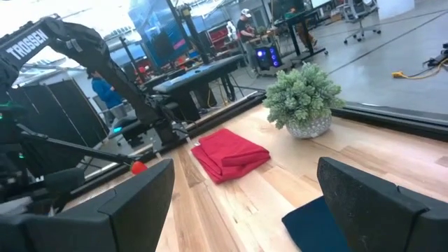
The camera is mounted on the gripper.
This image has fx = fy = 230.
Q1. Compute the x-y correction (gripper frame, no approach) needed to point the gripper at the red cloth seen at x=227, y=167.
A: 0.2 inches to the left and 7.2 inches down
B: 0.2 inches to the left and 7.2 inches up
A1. A

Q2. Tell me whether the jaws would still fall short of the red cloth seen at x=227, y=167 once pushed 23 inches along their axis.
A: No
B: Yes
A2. A

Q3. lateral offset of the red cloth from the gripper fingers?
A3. 0.2 inches to the left.

